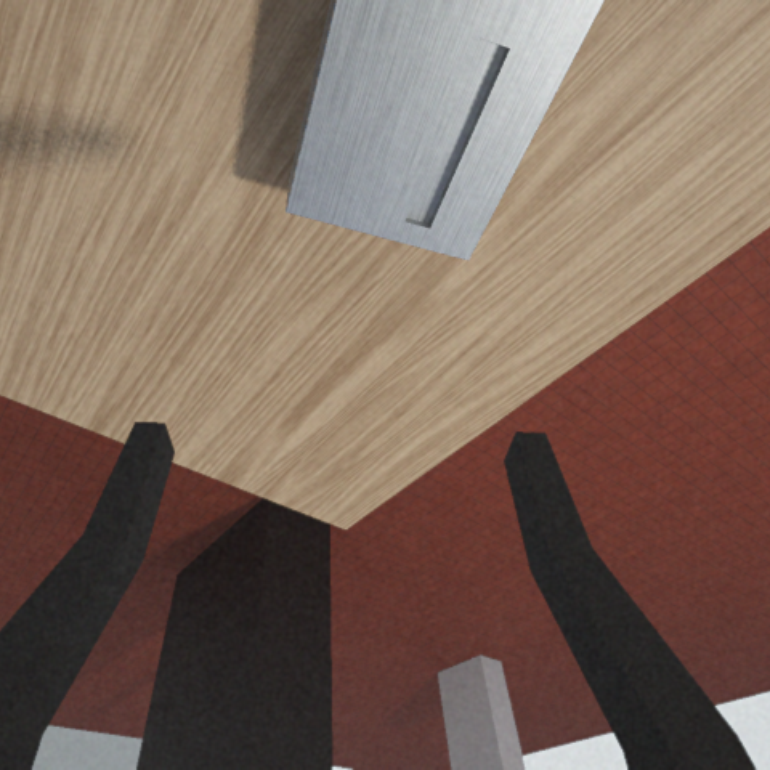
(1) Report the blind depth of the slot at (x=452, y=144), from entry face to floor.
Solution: 0.5 centimetres
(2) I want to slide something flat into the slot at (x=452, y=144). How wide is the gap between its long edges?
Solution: 1.3 centimetres
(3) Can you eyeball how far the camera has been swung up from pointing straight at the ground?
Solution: 44 deg
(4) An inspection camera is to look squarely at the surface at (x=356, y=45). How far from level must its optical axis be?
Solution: 90 deg
